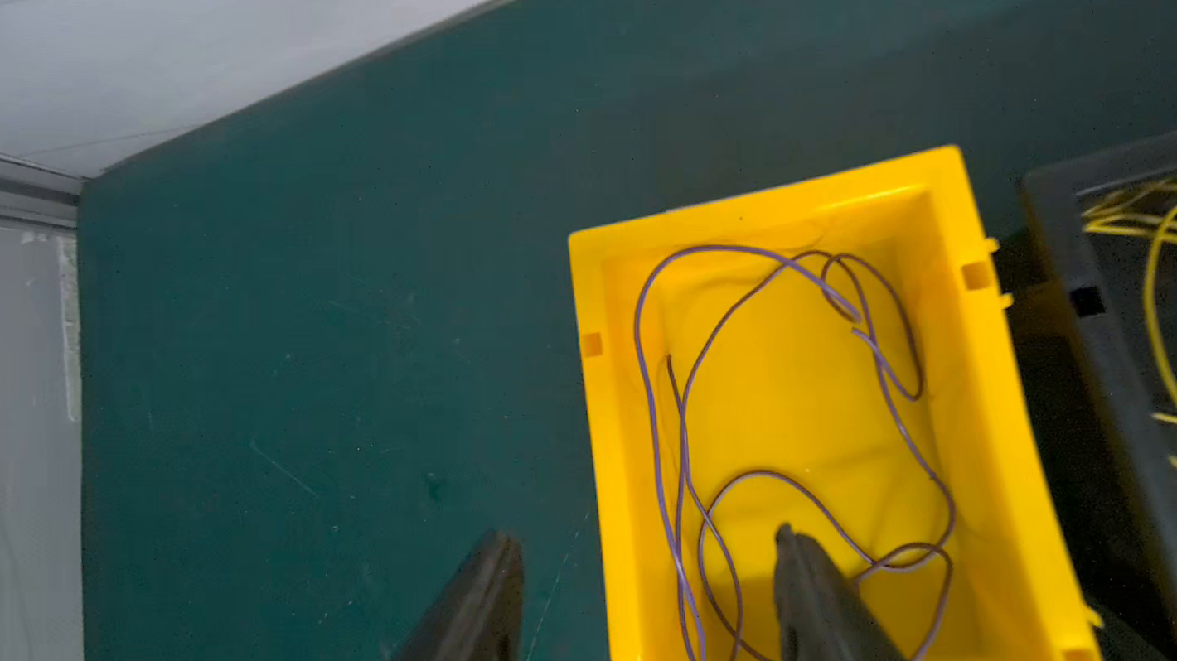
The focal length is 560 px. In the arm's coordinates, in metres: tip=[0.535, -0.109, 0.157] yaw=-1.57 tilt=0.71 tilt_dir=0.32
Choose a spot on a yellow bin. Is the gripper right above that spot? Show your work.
Yellow bin: at (786, 402)
Where the gripper would land: (737, 453)
Error right in the picture ≈ 0.020 m
Error up in the picture ≈ 0.019 m
Picture right, in the arm's axes = (cos(yaw), sin(yaw)) = (cos(-1.57), sin(-1.57)) = (0.001, -1.000)
Picture up, in the arm's axes = (-sin(yaw), cos(yaw)) = (1.000, 0.001)
Move = error right × picture right + error up × picture up = 0.020 × (0.001, -1.000) + 0.019 × (1.000, 0.001) = (0.019, -0.020) m
Target = tip + move = (0.535, -0.109) + (0.019, -0.020) = (0.554, -0.129) m
Length of the move = √(0.019² + (-0.020)²) = 0.028 m
Lined up (within 0.02 m)? 0.028 ≥ 0.02, so no
